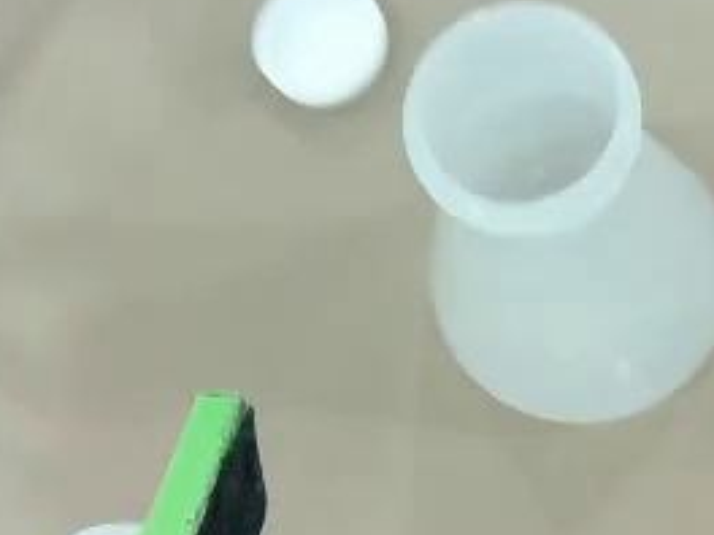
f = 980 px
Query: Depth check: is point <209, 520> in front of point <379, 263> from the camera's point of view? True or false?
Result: true
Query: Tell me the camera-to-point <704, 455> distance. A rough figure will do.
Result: That's 32 centimeters.
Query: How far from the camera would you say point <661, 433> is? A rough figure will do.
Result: It's 33 centimeters away.
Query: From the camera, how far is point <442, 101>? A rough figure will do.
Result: Around 20 centimeters.
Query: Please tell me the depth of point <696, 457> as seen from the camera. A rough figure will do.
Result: Somewhere near 32 centimeters.
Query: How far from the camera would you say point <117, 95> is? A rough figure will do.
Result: Maybe 43 centimeters.
